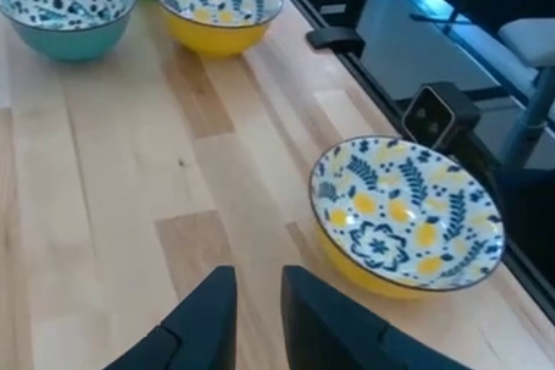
To line the hand up with the mini bowl at 220,0, how far left or right, and how far up or down?
Answer:
1 cm to the left, then 9 cm up
How far is the patterned bowl at 406,210 in front of your fingers, counting only the direction they point?
Answer:
22 cm
What's the left-right separation from the fingertips to the patterned bowl at 406,210?
Answer:
12 cm to the right
If the gripper moves 100 cm in the direction it points, is it still short of the mini bowl at 220,0, or not?
Answer:
Nope
